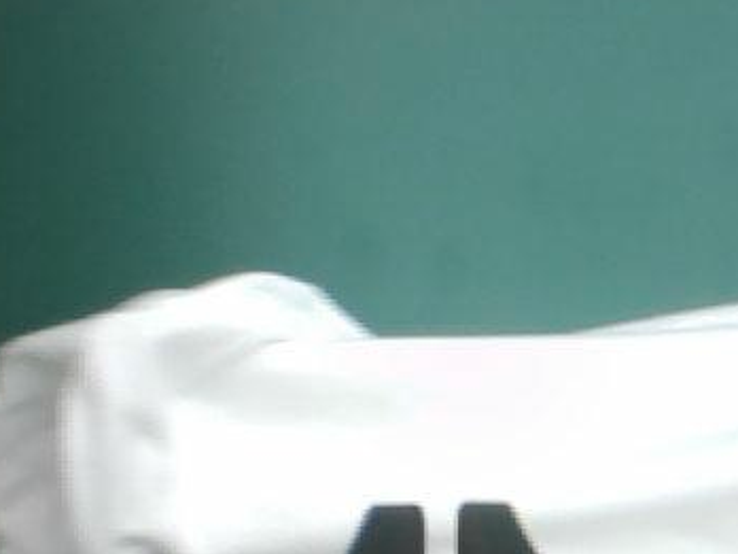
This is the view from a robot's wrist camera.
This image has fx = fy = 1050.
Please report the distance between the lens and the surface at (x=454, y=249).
28.5 cm.
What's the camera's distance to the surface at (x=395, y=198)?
28.6 cm.
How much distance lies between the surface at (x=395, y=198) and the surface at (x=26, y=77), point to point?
10.2 cm.
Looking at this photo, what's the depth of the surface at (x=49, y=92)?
28.6 cm.
